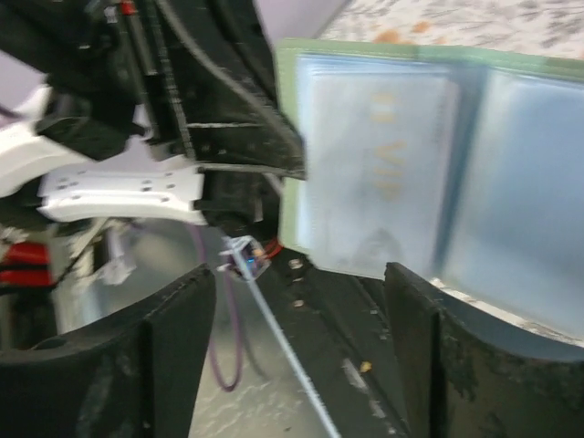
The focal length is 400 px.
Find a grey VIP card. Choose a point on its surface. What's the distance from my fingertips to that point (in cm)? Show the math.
Where the fingertips would meet: at (299, 272), depth ≈ 14.9 cm
Grey VIP card: at (379, 136), depth ≈ 15.4 cm
Forward = object depth − fingertip depth = 15.4 − 14.9 = 0.5 cm
Right of the fingertips ≈ 3.1 cm
Down from the fingertips ≈ -5.2 cm
Total distance = √(forward² + right² + down²) = √(0.5² + 3.1² + (-5.2)²) = 6.1 cm
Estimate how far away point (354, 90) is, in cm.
14.8
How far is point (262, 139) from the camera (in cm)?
19.3
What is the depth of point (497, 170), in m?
0.144
